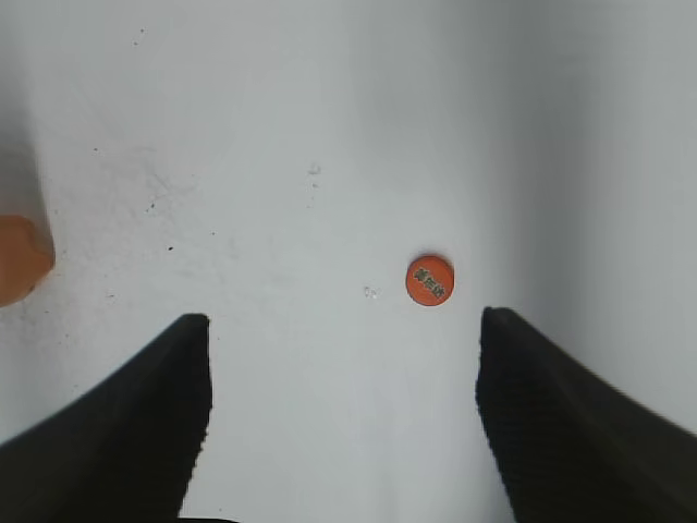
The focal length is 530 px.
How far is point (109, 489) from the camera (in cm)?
7.3
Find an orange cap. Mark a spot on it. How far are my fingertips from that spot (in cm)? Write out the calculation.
Where the fingertips would meet: pixel (345, 354), depth: about 12.1 cm
Orange cap: pixel (429, 275), depth: about 32.3 cm
Forward = object depth - fingertip depth = 32.3 - 12.1 = 20.2 cm
Right of the fingertips: about 4.9 cm
Down from the fingertips: about -0.5 cm
Distance = sqrt(forward^2 + right^2 + down^2) = sqrt(20.2^2 + 4.9^2 + (-0.5)^2) = 20.8 cm
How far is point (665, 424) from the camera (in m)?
0.077
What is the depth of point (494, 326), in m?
0.107
